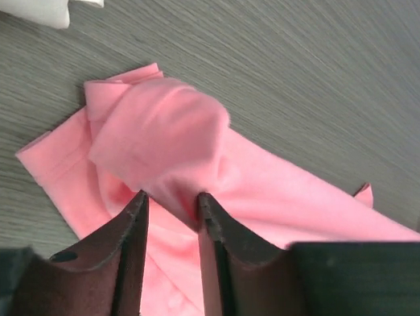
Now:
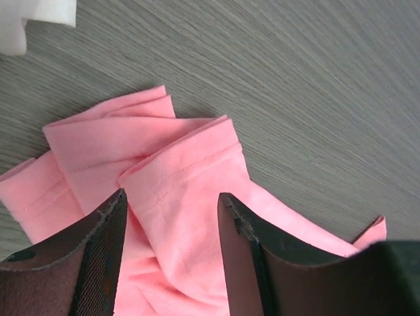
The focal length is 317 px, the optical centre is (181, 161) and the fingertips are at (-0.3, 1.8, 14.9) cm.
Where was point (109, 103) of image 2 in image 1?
[125, 77]
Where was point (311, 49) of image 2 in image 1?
[293, 32]
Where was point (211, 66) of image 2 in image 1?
[207, 47]
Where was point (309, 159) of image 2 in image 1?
[298, 130]
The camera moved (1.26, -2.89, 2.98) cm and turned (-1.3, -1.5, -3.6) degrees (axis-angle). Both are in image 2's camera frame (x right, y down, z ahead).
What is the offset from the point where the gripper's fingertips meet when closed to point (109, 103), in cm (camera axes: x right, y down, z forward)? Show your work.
Same point in image 1: (125, 77)
Lens distortion: small
Corrected for the turn = (125, 77) rotated by (1.3, 1.5, 3.6) degrees = (139, 67)
Shift in y = 67 − 103 = -36 px
Pixels from centre = 67 − 161 = -94 px
Depth = (focal length × move down − pixels from centre × move ahead) ÷ shift = (317 × (-2.89) − (-94) × 2.98) ÷ (-36) = (-916.13 − (-280.12)) ÷ (-36) = -636.01 ÷ (-36) = 17.7 cm
Right of the camera = (x − centre x) × depth ÷ focal length = (109 − 181) × 17.7 ÷ 317 = -4.0 cm
Down from the camera = (y − centre y) × depth ÷ focal length = (103 − 161) × 17.7 ÷ 317 = -3.2 cm
From the fingertips = (right, down, depth) − fingertips = (-4.0, -3.2, 17.7) − (-0.3, 1.8, 14.9) = (-3.7, -5.0, 2.8) cm
Would closing now pinch that exact spot? no
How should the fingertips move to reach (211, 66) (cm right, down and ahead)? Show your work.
Same point in image 1: (207, 47)
Lens distortion: small
Corrected for the turn = (207, 47) rotated by (1.3, 1.5, 3.6) degrees = (223, 41)
Shift in y = 41 − 66 = -25 px
Pixels from centre = 41 − 161 = -120 px
Depth = (focal length × move down − pixels from centre × move ahead) ÷ shift = (317 × (-2.89) − (-120) × 2.98) ÷ (-25) = (-916.13 − (-357.6)) ÷ (-25) = -558.53 ÷ (-25) = 22.3 cm
Right of the camera = (x − centre x) × depth ÷ focal length = (211 − 181) × 22.3 ÷ 317 = 2.1 cm
Down from the camera = (y − centre y) × depth ÷ focal length = (66 − 161) × 22.3 ÷ 317 = -6.7 cm
From the fingertips = (right, down, depth) − fingertips = (2.1, -6.7, 22.3) − (-0.3, 1.8, 14.9) = (2.4, -8.5, 7.4) cm
Would closing now pinch that exact spot? no
